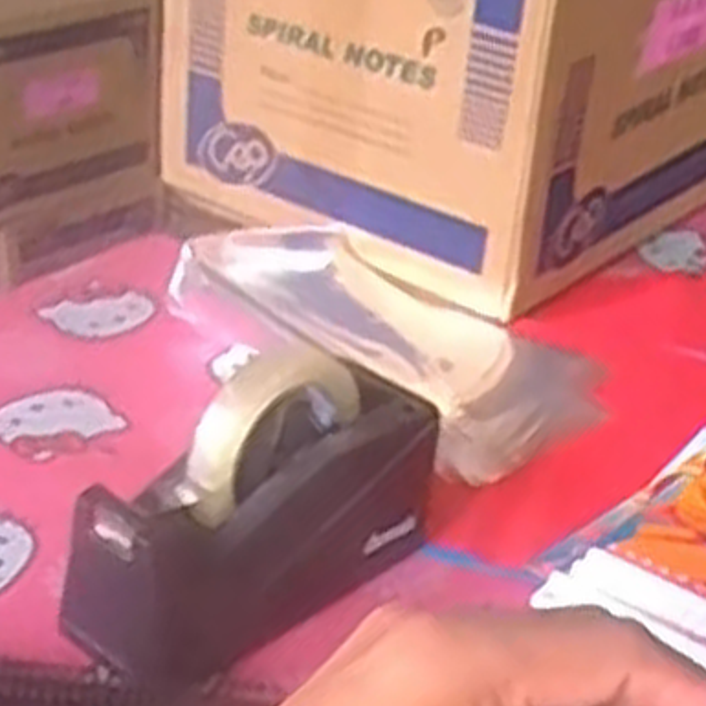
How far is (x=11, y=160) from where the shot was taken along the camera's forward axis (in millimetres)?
2407

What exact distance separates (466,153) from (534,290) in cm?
11.6

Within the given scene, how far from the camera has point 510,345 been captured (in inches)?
43.11

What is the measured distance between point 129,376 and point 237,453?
0.286 meters

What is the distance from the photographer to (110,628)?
27.19 inches

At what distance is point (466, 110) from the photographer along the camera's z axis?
41.14 inches

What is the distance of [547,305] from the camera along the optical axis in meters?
1.097

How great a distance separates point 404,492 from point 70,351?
1.088ft

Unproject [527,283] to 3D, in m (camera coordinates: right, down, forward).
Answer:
(0.125, -0.049, 1.083)

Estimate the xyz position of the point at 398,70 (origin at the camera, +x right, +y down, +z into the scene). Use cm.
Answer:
(3.1, -19.8, 107.5)

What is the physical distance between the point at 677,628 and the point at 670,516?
5.5cm

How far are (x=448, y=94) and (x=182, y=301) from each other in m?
0.234

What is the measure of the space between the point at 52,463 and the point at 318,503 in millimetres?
221

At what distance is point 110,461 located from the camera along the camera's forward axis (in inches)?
34.88

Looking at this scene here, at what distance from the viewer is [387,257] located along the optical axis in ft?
3.738

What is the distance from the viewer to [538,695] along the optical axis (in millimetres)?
300

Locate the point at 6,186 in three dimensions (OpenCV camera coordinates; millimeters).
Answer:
(-566, -271, 2399)

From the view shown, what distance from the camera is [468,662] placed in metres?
0.298
